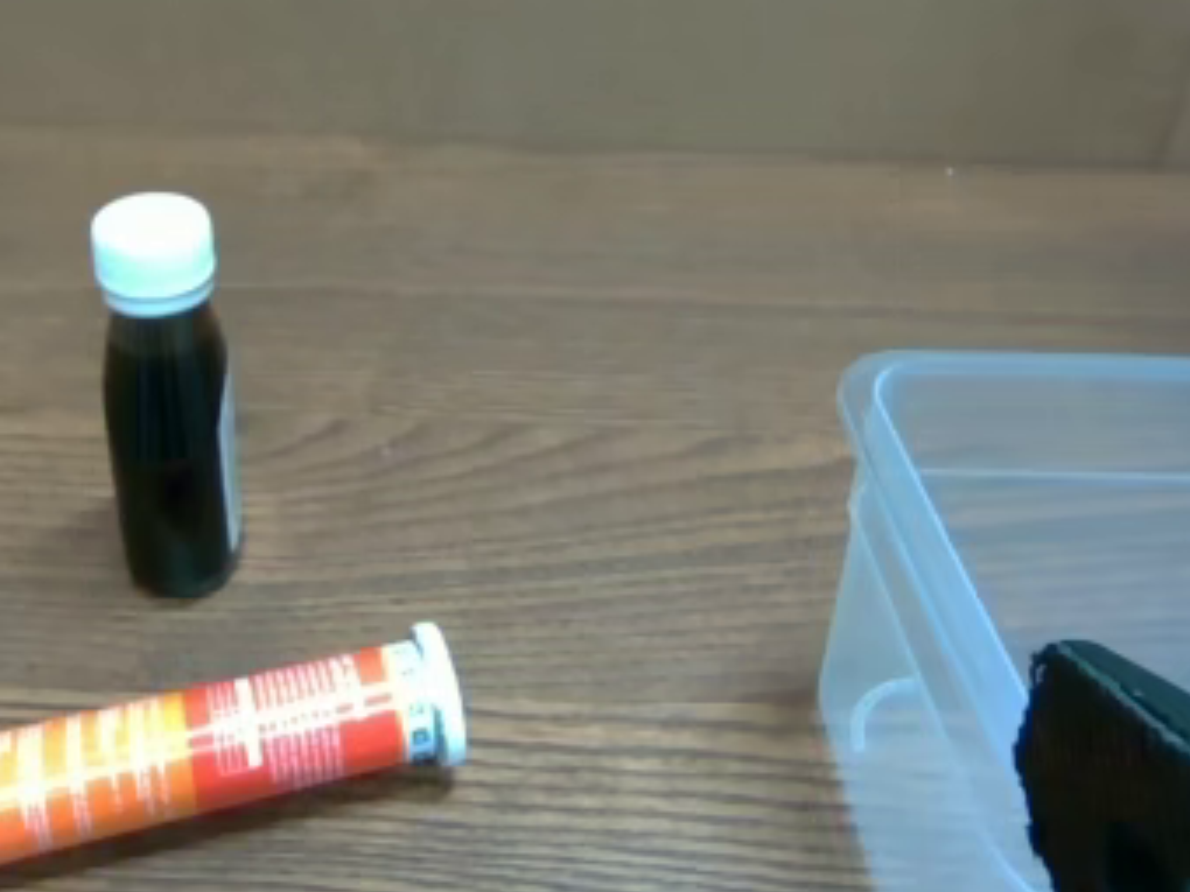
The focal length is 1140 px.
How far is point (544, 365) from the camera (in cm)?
43.8
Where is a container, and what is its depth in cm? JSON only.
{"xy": [915, 561], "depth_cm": 21.1}
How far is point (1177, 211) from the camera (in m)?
0.585
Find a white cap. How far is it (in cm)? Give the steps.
Position in the image: (155, 253)
Opposite edges: (96, 255), (215, 255)
Size in the image = 215 − 96 = 119 px
True size ≈ 2.9 cm
Distance = focal length × true size ÷ size in the image = 1140 × 2.9 ÷ 119 = 27.8 cm
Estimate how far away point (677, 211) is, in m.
0.560
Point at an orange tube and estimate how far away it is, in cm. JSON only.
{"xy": [194, 739], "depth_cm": 25.4}
